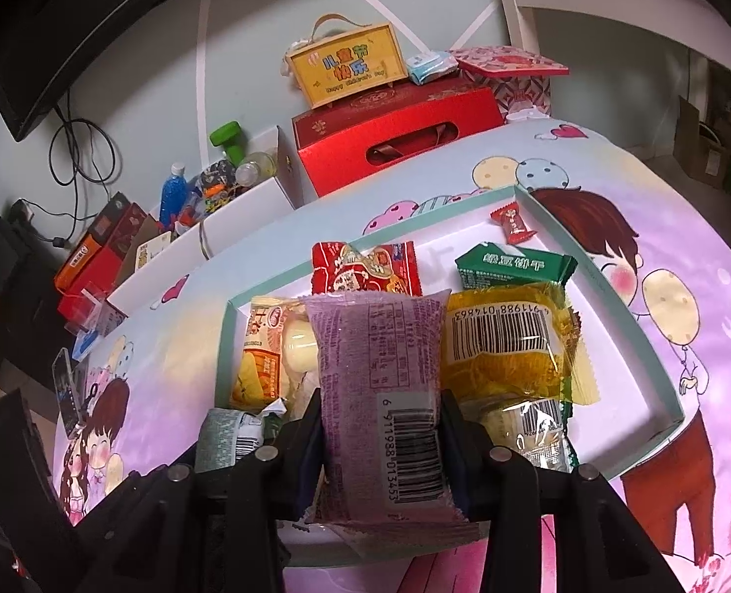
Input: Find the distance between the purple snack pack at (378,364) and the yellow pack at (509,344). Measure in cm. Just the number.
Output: 5.5
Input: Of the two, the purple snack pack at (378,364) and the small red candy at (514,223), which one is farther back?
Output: small red candy
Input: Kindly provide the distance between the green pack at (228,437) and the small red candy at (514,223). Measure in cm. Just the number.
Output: 25.5
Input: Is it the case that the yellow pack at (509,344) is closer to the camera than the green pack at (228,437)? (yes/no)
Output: Yes
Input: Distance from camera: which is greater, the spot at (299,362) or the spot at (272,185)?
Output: spot at (272,185)
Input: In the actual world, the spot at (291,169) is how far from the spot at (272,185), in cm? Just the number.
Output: 16.1
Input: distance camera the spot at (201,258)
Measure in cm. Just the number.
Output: 43.1
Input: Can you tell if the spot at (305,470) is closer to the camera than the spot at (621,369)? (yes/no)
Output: Yes
